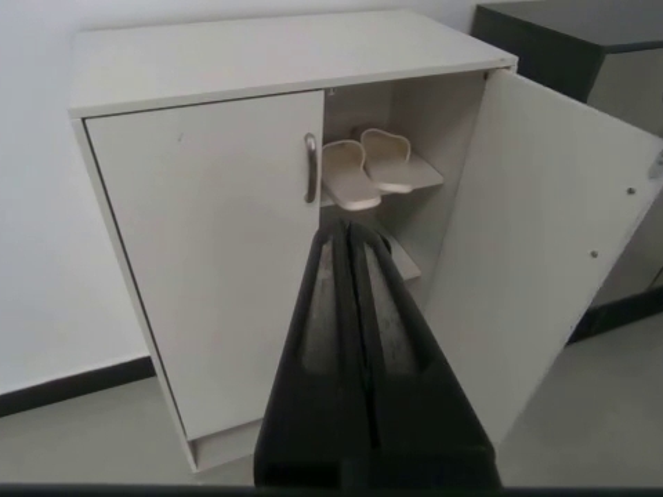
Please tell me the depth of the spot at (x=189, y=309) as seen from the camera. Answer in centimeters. 58.0
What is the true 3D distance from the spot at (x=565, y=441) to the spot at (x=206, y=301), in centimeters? 87.8
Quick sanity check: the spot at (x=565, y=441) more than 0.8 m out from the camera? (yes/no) Yes
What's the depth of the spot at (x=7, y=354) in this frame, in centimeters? 84.5
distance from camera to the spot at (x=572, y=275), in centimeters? 55.9
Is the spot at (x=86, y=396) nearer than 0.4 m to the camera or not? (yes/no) No
